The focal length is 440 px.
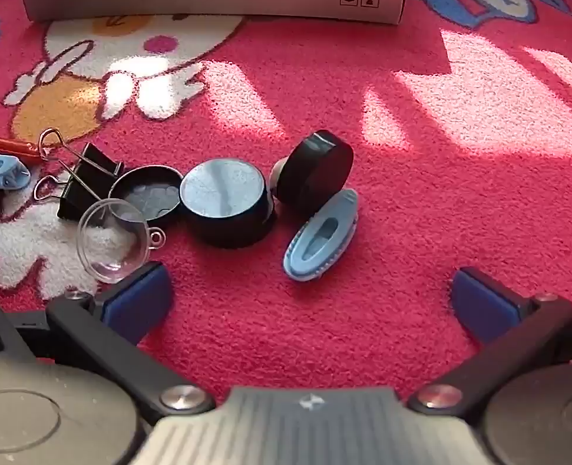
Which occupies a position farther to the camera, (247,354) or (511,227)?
(511,227)

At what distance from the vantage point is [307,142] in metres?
0.157

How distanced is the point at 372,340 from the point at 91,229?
116mm

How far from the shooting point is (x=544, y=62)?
24.1cm

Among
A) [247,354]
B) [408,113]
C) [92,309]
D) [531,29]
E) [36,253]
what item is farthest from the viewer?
[531,29]

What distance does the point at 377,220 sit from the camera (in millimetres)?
173

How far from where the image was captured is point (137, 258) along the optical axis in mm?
161

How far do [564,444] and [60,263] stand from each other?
16.9 cm

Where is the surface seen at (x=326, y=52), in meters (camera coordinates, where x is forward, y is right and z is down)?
(0.248, 0.024, -0.108)

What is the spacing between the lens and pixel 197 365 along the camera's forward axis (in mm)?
140

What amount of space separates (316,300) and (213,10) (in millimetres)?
223

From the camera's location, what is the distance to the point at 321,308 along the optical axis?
5.88 inches

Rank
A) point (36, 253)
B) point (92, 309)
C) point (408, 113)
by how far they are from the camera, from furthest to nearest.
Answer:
point (408, 113), point (36, 253), point (92, 309)

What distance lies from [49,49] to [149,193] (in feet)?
0.578

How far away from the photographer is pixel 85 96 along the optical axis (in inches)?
8.84

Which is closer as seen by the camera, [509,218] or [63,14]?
[509,218]

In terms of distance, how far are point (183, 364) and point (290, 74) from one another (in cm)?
16.7

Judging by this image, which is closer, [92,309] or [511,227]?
[92,309]

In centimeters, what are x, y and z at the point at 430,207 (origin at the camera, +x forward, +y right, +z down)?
(17.6, 6.0, -0.9)

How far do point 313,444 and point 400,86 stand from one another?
8.41 inches

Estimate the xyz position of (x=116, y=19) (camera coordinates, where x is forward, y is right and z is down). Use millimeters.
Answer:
(281, -129, -152)

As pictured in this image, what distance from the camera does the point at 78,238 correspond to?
0.531 ft

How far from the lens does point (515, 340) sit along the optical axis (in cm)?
7.3
